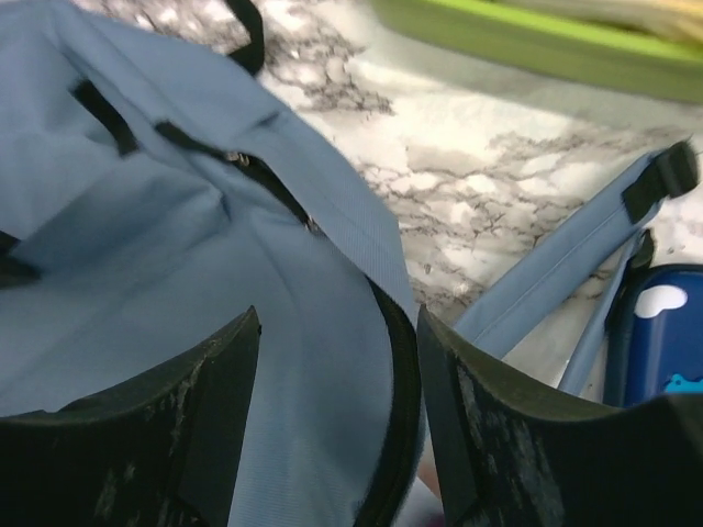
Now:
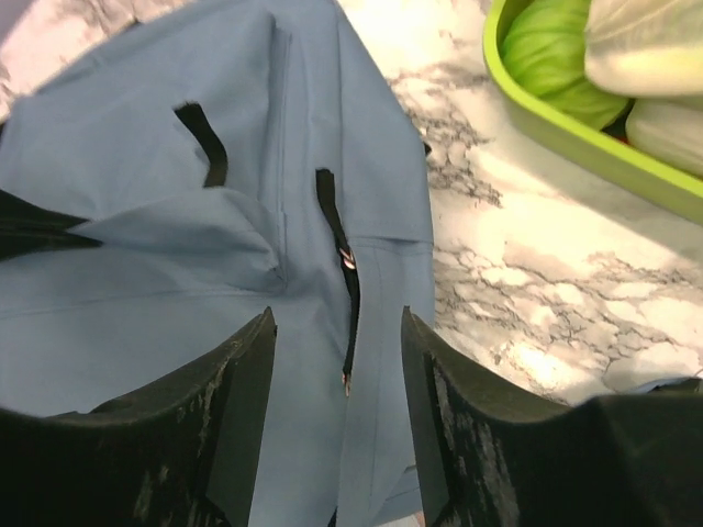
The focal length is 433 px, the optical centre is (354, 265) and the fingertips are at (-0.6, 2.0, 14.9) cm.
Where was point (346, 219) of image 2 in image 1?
[212, 138]
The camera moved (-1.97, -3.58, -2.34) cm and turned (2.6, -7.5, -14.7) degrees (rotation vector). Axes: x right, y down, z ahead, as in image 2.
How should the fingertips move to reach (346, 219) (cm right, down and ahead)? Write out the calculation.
In image 1: (212, 138)
Lens distortion: small
With the camera's turn undone = (212, 138) rotated by (-2.6, 7.5, 14.7) degrees = (306, 139)
Disparity in y = 139 - 219 = -80 px
Pixels from centre = 139 - 265 = -126 px
Depth = (focal length * move down - pixels from centre * move ahead) / disparity = (433 * (-3.58) - (-126) * (-2.34)) / (-80) = (-1550.14 - 294.84) / (-80) = -1844.98 / (-80) = 23.1 cm
Right of the camera = (x - centre x) * depth / focal length = (346 - 354) * 23.1 / 433 = -0.4 cm
Down from the camera = (y - centre y) * depth / focal length = (219 - 265) * 23.1 / 433 = -2.5 cm
From the fingertips = (right, down, depth) - fingertips = (-0.4, -2.5, 23.1) - (-0.6, 2.0, 14.9) = (0.2, -4.5, 8.2) cm
Is that point where the fingertips would close? no
